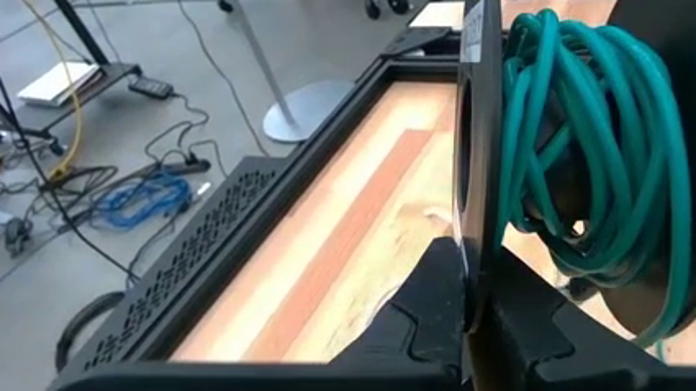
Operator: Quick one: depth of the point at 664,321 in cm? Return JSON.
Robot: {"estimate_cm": 9.4}
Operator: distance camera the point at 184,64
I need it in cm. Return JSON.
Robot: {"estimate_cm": 272.4}
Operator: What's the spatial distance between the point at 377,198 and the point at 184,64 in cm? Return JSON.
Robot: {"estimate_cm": 252.7}
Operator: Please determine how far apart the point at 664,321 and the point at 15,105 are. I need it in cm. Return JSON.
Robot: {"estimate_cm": 306.5}
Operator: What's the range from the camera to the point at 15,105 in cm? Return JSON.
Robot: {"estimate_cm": 266.8}
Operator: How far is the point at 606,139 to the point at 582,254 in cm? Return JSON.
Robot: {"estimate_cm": 2.6}
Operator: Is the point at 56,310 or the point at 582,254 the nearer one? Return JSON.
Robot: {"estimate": "point at 582,254"}
